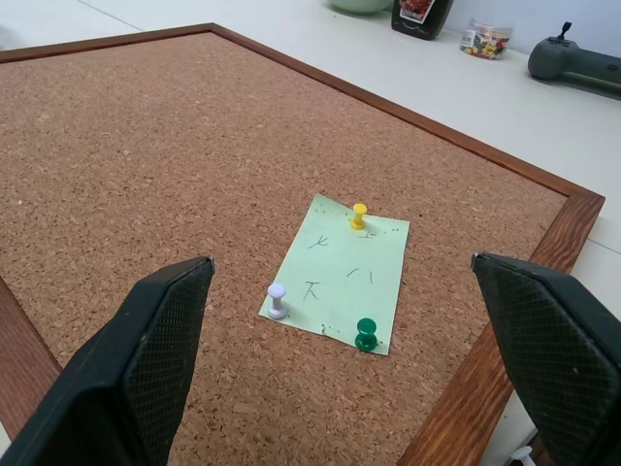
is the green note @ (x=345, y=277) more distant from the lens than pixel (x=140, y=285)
yes
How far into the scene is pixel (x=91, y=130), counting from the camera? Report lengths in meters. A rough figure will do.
approximately 0.23 meters
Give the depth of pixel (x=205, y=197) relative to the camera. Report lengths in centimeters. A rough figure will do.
approximately 19 centimeters
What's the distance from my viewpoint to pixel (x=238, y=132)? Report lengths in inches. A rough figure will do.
approximately 10 inches
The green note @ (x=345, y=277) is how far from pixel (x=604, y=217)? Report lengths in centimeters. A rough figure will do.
approximately 19 centimeters
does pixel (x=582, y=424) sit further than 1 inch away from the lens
yes
